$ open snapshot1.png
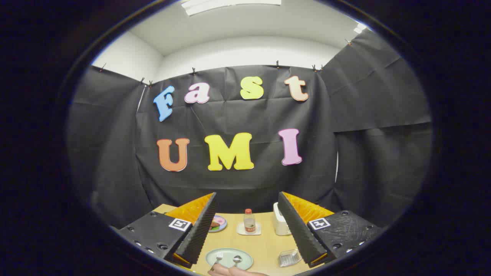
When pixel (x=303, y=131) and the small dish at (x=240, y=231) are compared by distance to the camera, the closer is the small dish at (x=240, y=231).
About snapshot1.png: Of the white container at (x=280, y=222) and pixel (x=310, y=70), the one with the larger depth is pixel (x=310, y=70).
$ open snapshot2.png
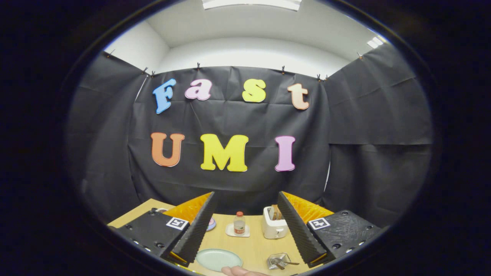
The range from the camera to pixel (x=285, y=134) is 0.922 m.
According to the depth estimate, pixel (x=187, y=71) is 0.936 m from the camera.
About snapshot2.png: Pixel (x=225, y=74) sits 0.952 m from the camera.
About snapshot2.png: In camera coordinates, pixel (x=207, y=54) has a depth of 1.007 m.
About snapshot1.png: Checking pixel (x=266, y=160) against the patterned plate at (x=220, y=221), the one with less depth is the patterned plate at (x=220, y=221).
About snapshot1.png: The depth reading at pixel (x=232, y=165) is 0.891 m.
